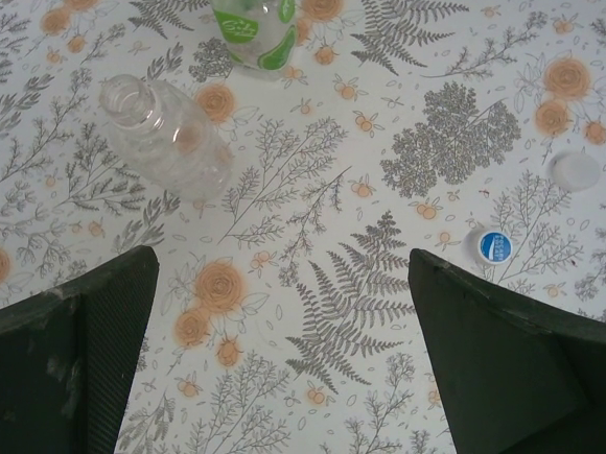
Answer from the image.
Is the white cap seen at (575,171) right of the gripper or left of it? right
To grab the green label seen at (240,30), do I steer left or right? left
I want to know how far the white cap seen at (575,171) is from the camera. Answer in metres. 0.350
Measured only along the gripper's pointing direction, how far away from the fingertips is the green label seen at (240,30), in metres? 0.225
